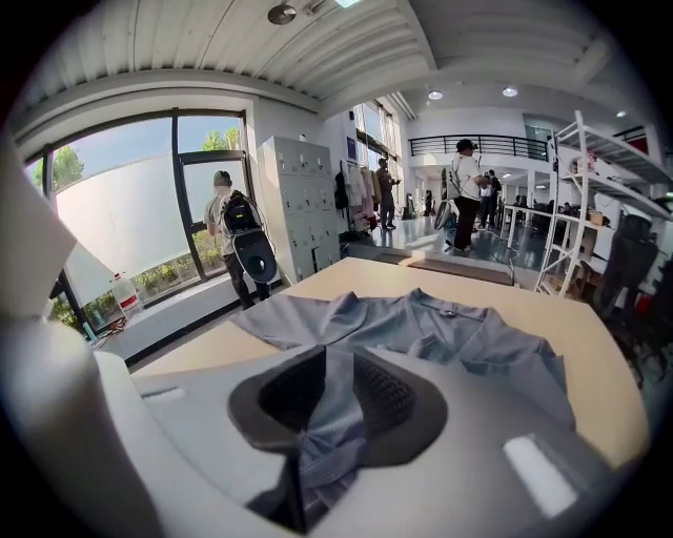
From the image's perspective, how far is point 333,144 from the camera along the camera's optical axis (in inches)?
99.45

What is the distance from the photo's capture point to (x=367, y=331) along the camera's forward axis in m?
0.294

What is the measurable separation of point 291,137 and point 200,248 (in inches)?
78.10

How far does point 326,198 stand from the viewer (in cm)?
210.5

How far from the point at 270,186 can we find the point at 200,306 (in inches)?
63.02

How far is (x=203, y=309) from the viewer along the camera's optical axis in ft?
4.855

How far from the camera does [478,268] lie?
1.695m

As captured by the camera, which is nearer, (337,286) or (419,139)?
(337,286)

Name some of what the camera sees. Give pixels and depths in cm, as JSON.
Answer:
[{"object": "grey cloth", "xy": [421, 326], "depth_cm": 29.5}]

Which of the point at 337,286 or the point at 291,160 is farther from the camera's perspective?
the point at 291,160

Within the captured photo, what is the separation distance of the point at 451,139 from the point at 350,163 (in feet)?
18.511

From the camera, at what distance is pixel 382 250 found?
2.523 metres

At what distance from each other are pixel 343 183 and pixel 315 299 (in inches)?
106.69

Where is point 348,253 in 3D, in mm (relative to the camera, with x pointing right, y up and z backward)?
(198, 284, -2937)

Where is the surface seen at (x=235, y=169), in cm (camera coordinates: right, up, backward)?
(-137.5, 132.9, -169.7)

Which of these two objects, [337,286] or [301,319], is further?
[337,286]

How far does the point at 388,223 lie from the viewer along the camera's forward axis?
3.949 meters

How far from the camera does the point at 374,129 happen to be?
4071 mm
